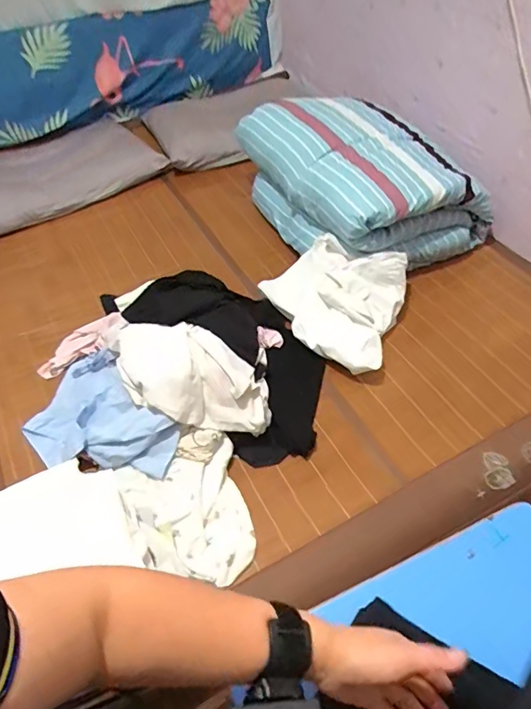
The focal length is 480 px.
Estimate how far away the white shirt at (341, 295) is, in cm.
120.6
